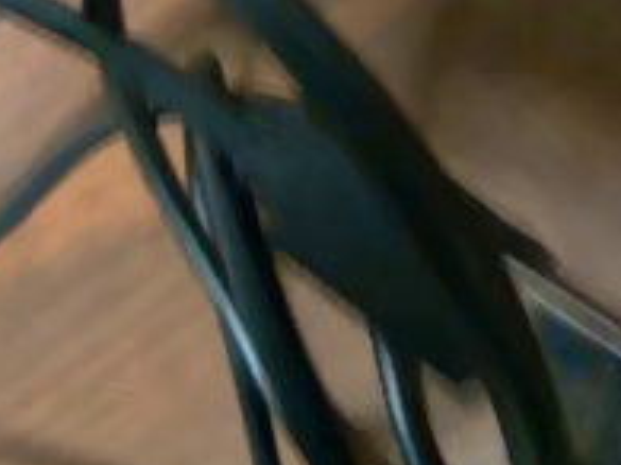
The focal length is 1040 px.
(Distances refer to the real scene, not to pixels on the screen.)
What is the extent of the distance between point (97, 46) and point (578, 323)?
97 mm

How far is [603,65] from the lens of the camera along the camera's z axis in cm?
14.0

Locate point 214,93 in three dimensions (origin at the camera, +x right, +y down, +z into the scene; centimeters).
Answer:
(-1.5, -2.2, 16.7)

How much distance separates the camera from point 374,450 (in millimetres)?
170

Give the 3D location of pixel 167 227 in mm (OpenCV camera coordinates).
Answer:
(-24, -1, 185)

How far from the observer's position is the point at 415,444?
0.161 metres

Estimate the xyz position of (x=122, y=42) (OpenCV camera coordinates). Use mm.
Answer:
(-32, -33, 183)

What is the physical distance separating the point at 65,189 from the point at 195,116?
0.132ft

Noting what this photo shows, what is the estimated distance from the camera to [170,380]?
7.50 inches

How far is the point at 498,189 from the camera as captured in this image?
15.1 centimetres

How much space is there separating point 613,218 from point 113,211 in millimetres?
92

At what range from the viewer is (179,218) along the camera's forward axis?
7.15 inches

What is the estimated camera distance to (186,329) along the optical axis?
0.186 m

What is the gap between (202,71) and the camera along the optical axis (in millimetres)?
172

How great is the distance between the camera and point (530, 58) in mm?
145

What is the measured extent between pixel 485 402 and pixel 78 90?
0.304 ft
